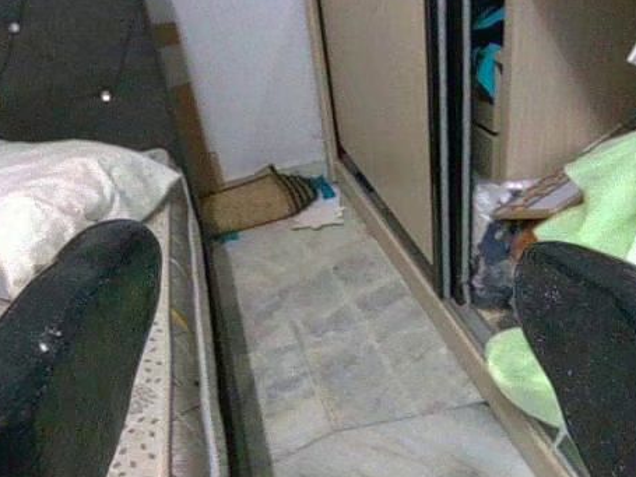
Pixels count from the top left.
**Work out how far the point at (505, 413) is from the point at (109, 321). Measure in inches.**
42 inches

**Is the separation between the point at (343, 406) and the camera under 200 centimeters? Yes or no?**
yes

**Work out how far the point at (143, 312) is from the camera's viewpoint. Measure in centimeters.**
10 centimeters

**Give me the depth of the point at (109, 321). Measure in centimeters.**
8 centimeters

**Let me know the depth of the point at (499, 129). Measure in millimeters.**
1075 millimeters

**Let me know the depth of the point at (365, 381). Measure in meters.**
1.17 meters

